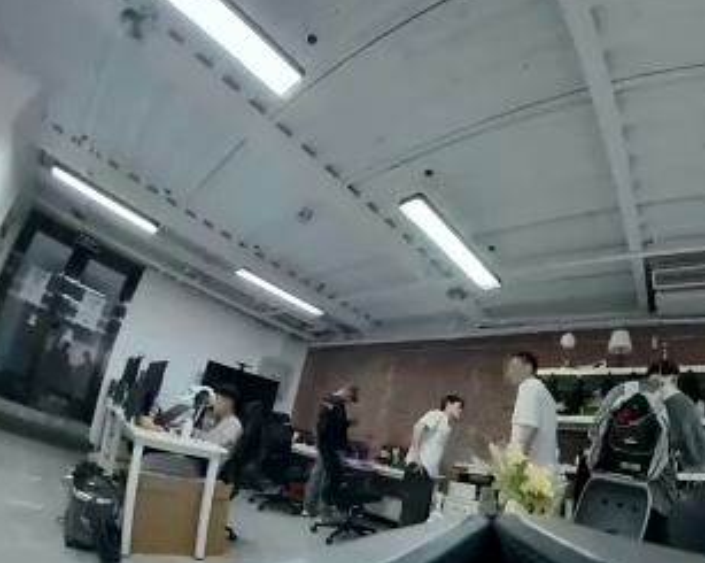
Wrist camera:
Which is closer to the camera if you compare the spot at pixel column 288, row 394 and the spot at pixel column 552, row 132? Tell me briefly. That's the spot at pixel column 552, row 132.
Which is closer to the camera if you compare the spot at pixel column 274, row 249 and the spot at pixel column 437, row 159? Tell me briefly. That's the spot at pixel column 437, row 159.
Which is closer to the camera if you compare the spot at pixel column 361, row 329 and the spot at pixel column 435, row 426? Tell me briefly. That's the spot at pixel column 435, row 426.
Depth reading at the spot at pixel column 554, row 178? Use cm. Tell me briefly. Depth: 224cm.
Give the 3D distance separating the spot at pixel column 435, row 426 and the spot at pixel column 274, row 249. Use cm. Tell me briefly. My estimate is 299cm.
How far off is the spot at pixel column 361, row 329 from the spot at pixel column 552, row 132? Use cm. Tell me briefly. They're about 458cm apart.
